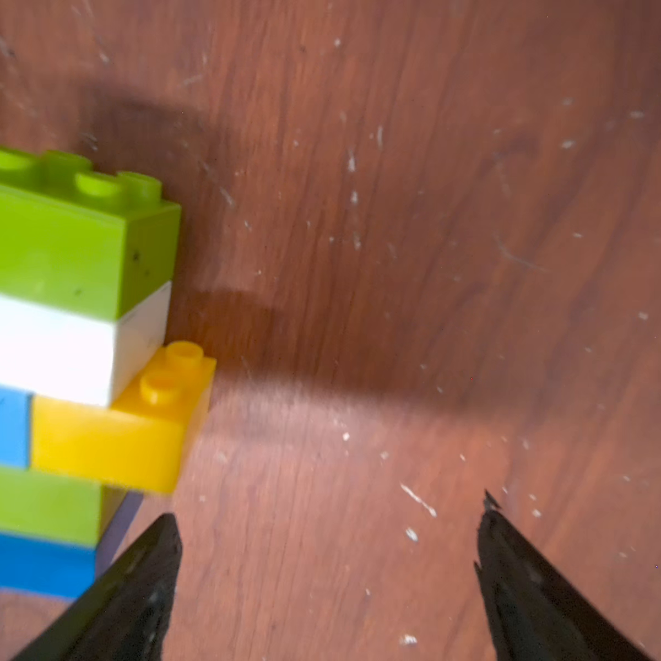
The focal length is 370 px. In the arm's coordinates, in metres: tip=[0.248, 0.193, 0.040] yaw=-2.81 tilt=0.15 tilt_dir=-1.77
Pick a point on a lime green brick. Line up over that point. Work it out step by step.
Lime green brick: at (17, 501)
Going straight down, the gripper lands at: (333, 457)
Error right in the image ≈ -0.075 m
Error up in the image ≈ 0.014 m, after correcting for the viewing angle (in raw pixels, the point is below the landing spot)
Image right, in the arm's axes = (cos(yaw), sin(yaw)) = (cos(-2.81), sin(-2.81)) = (-0.946, -0.326)
Image up, in the arm's axes = (-sin(yaw), cos(yaw)) = (0.326, -0.946)
Move = error right * image right + error up * image up = -0.075 * (-0.946, -0.326) + 0.014 * (0.326, -0.946) = (0.076, 0.011) m
Target = tip + move = (0.248, 0.193) + (0.076, 0.011) = (0.324, 0.204) m
Length of the move = sqrt(0.076^2 + 0.011^2) = 0.077 m
Lined up already (within 0.02 m)? 0.077 >= 0.02, so no
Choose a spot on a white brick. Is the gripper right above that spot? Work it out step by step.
White brick: at (43, 350)
Going straight down, the gripper lands at: (333, 457)
Error right in the image ≈ -0.060 m
Error up in the image ≈ 0.051 m
Image right, in the arm's axes = (cos(yaw), sin(yaw)) = (cos(-2.81), sin(-2.81)) = (-0.946, -0.326)
Image up, in the arm's axes = (-sin(yaw), cos(yaw)) = (0.326, -0.946)
Move = error right * image right + error up * image up = -0.060 * (-0.946, -0.326) + 0.051 * (0.326, -0.946) = (0.073, -0.029) m
Target = tip + move = (0.248, 0.193) + (0.073, -0.029) = (0.321, 0.164) m
Length of the move = sqrt(0.073^2 + (-0.029)^2) = 0.079 m
Lined up (within 0.02 m)? 0.079 >= 0.02, so no
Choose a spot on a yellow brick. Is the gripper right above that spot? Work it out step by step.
Yellow brick: at (124, 446)
Going straight down, the gripper lands at: (333, 457)
Error right in the image ≈ -0.048 m
Error up in the image ≈ 0.029 m
Image right, in the arm's axes = (cos(yaw), sin(yaw)) = (cos(-2.81), sin(-2.81)) = (-0.946, -0.326)
Image up, in the arm's axes = (-sin(yaw), cos(yaw)) = (0.326, -0.946)
Move = error right * image right + error up * image up = -0.048 * (-0.946, -0.326) + 0.029 * (0.326, -0.946) = (0.055, -0.012) m
Target = tip + move = (0.248, 0.193) + (0.055, -0.012) = (0.303, 0.181) m
Length of the move = sqrt(0.055^2 + (-0.012)^2) = 0.056 m
Lined up (within 0.02 m)? 0.056 >= 0.02, so no
